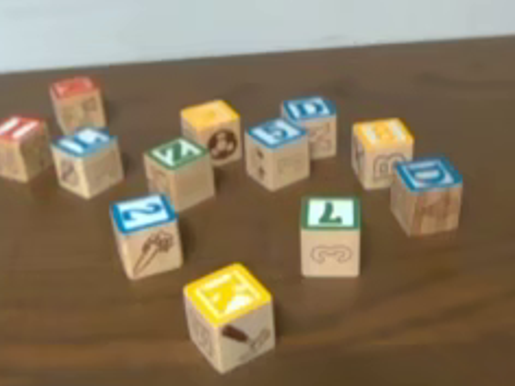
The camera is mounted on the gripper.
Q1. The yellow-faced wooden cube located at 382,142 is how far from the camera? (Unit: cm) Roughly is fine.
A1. 42 cm.

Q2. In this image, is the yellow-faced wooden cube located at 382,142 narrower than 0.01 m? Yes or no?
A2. No.

